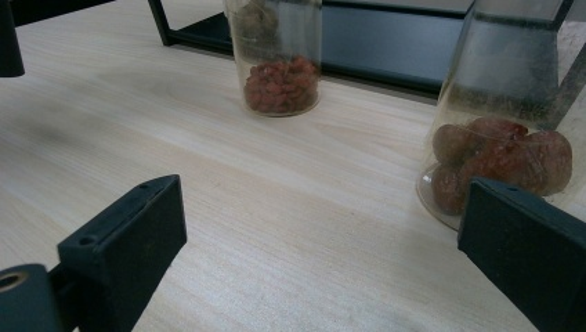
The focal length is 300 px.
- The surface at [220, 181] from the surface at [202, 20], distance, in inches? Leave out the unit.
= 12.3
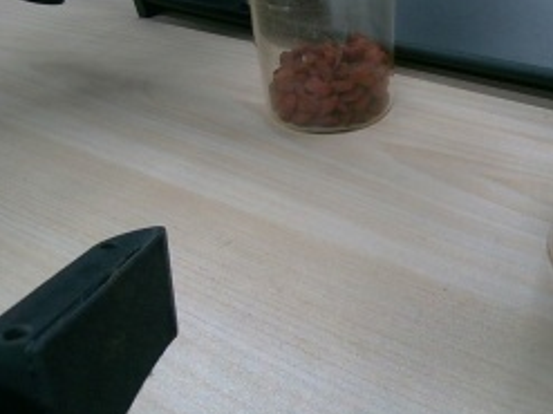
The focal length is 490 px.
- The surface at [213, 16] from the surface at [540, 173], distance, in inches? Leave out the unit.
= 9.8
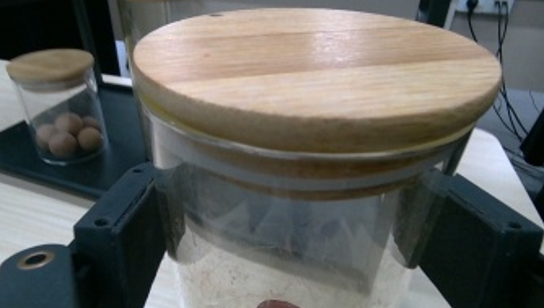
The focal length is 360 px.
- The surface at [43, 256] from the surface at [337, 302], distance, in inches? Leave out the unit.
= 2.1
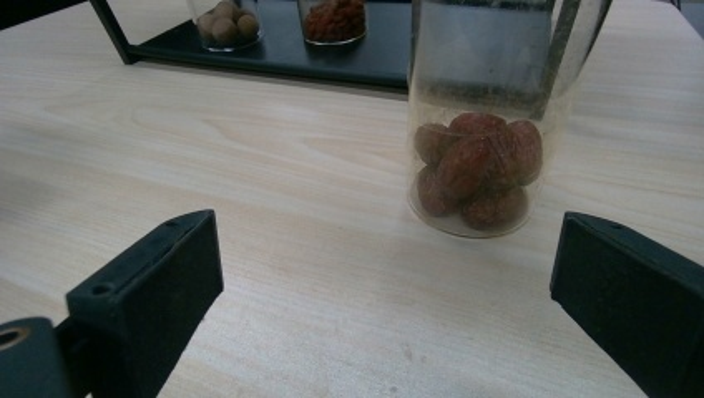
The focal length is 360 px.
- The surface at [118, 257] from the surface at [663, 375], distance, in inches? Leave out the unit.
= 3.8
